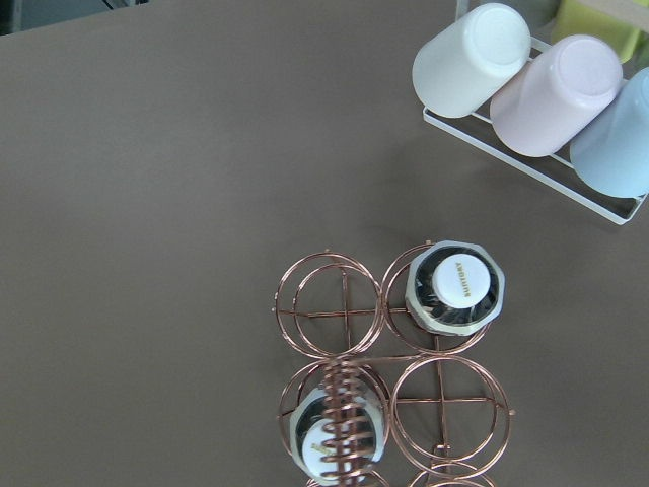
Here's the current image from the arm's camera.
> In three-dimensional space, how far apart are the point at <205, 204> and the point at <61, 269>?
In the real scene, the point at <205, 204> and the point at <61, 269> are separated by 0.187 m, point to point.
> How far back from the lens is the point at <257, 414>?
Measured from the camera, the point at <257, 414> is 0.470 m away.
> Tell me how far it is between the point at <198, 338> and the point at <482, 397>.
The distance from the point at <198, 338> to the point at <482, 397> is 0.289 m.
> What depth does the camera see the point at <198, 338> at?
From where the picture was taken, the point at <198, 338> is about 0.498 m away.
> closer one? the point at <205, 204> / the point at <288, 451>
Looking at the point at <205, 204> and the point at <288, 451>, what sits nearer the lens is the point at <288, 451>.
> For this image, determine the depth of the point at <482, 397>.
The depth of the point at <482, 397> is 0.434 m.
